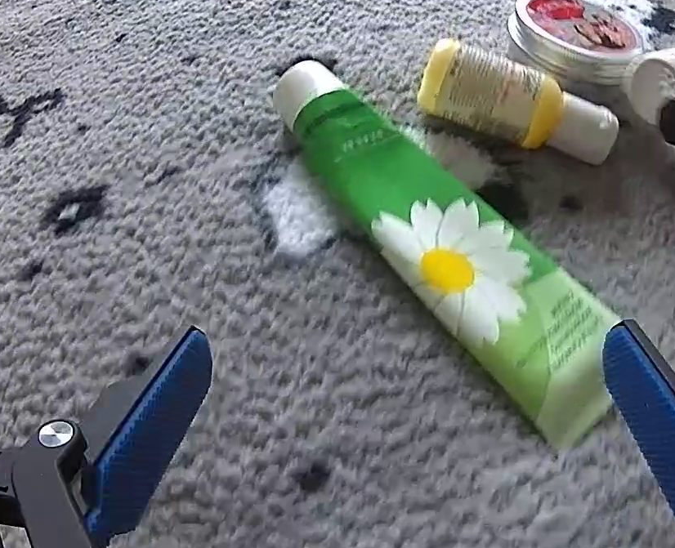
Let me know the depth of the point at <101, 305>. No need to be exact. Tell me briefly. The camera is separated from the point at <101, 305> by 0.16 metres.
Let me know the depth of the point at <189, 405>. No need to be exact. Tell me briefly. The camera is separated from the point at <189, 405> by 0.11 metres.
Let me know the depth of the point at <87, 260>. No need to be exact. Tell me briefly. The camera is separated from the point at <87, 260> by 0.17 metres.
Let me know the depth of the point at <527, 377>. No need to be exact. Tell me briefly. The camera is separated from the point at <527, 377> by 0.14 metres.
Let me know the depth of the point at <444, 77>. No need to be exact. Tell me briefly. The camera is separated from the point at <444, 77> by 0.18 metres.
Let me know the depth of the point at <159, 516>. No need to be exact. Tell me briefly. The camera is separated from the point at <159, 516> by 0.12 metres.
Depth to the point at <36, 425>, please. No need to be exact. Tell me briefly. Measured from the camera, the point at <36, 425> is 0.14 metres away.
